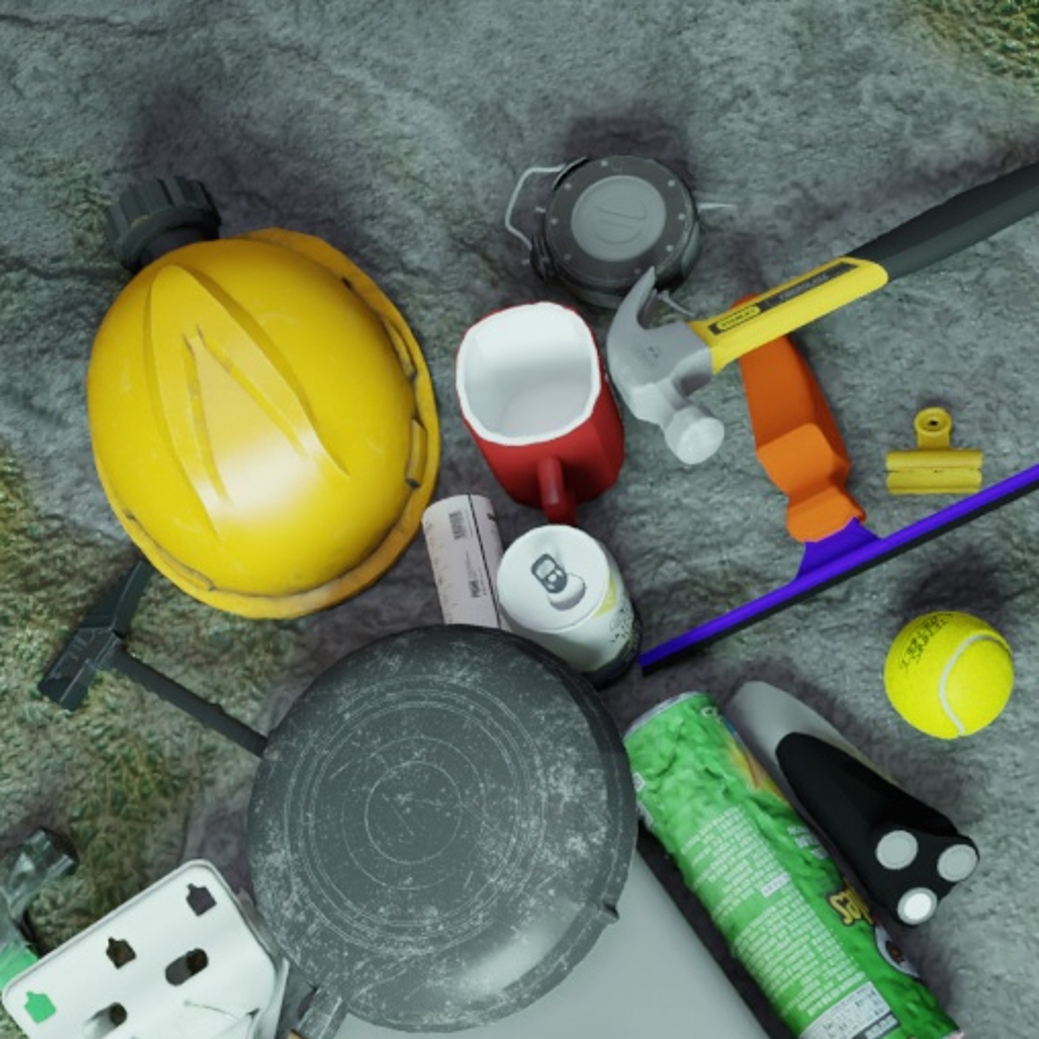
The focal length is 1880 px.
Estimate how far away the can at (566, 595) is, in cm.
99.2
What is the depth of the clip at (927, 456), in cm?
103.7
